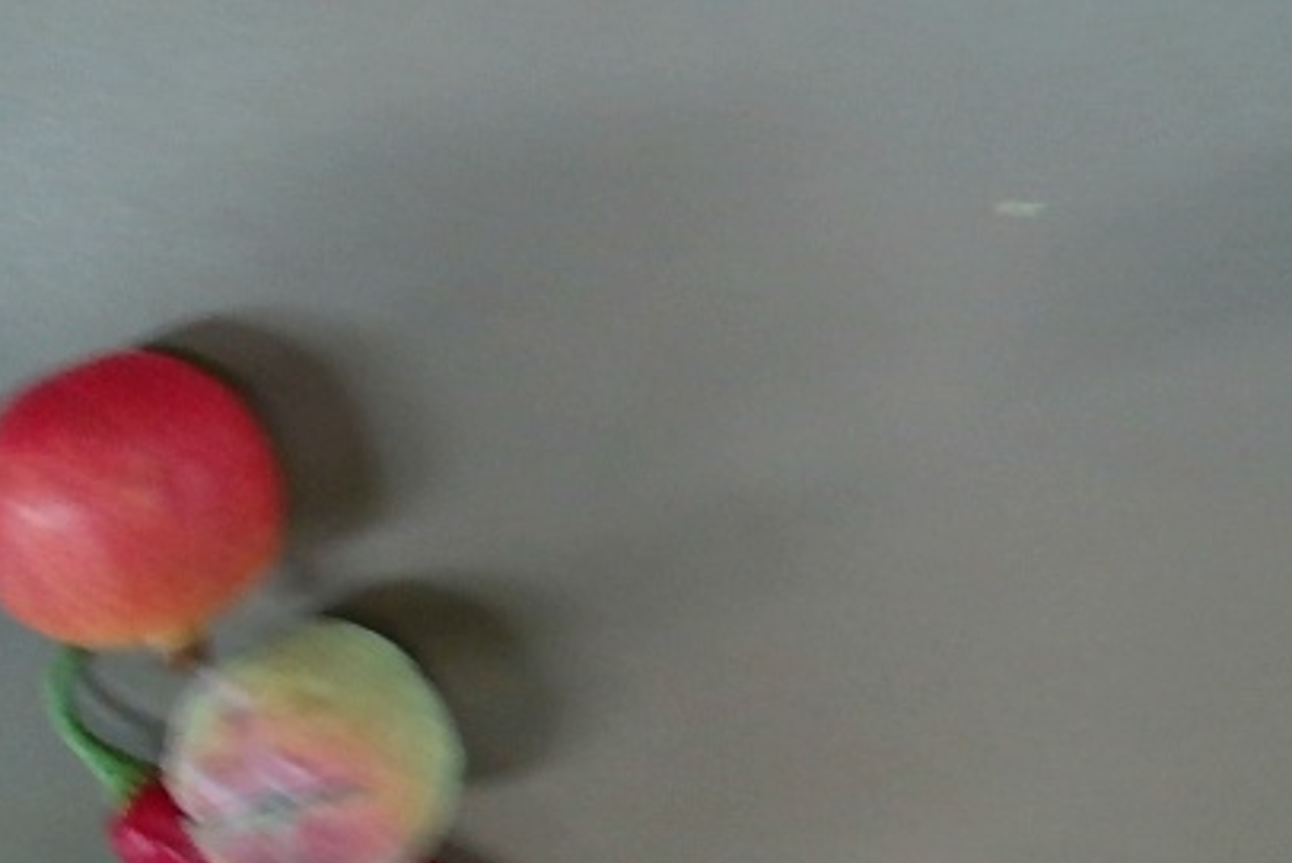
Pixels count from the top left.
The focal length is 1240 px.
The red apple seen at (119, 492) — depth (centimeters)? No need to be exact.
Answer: about 30 centimeters
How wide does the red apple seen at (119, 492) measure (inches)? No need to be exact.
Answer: about 3 inches
